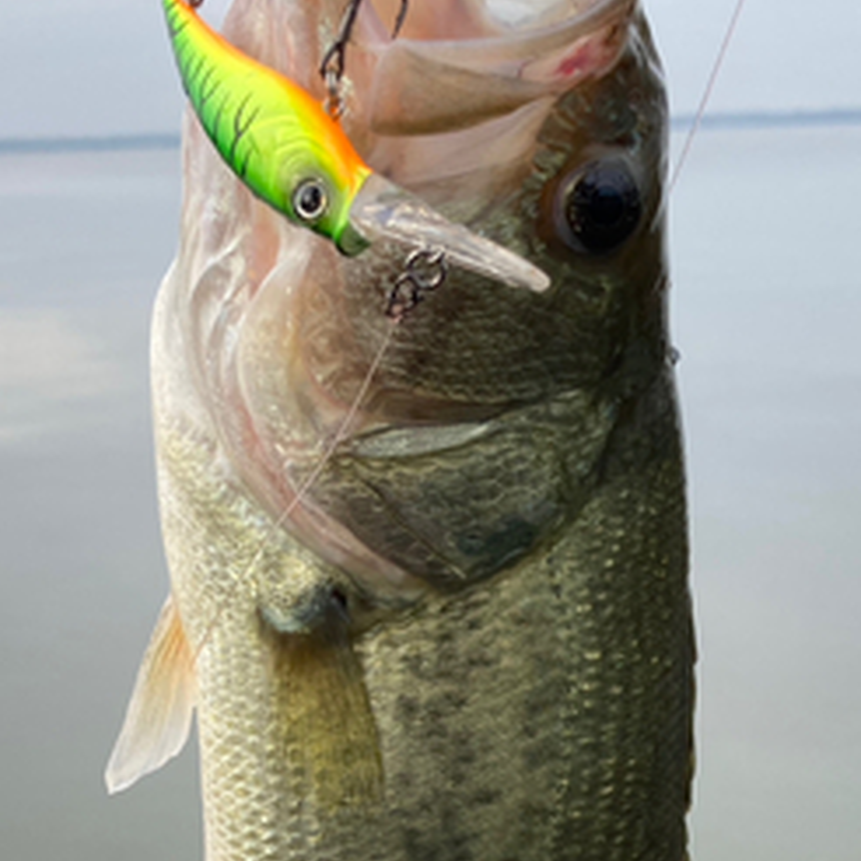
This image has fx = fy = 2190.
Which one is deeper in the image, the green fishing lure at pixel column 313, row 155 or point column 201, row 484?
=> point column 201, row 484
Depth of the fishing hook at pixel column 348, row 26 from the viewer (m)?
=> approximately 0.360 meters
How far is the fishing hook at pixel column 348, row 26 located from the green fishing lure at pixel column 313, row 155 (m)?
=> approximately 0.037 meters
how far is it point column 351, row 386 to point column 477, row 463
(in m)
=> approximately 0.028 meters
